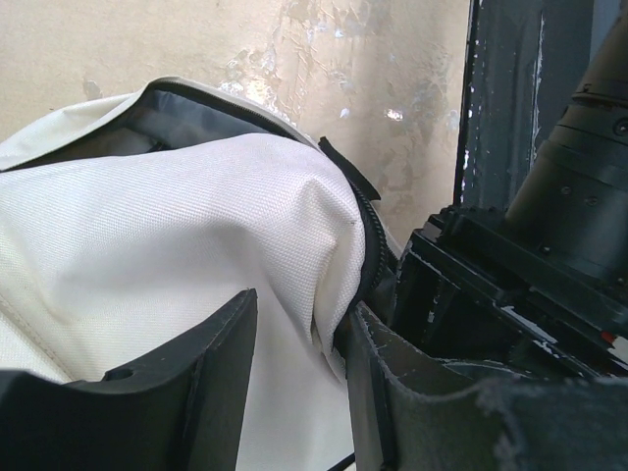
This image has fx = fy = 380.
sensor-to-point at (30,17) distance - 0.330 meters
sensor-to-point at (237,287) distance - 0.169 meters
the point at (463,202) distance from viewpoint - 0.342 meters
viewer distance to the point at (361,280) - 0.144 meters
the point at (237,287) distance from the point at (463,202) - 0.245 meters
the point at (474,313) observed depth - 0.165 meters
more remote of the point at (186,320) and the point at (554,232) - the point at (186,320)
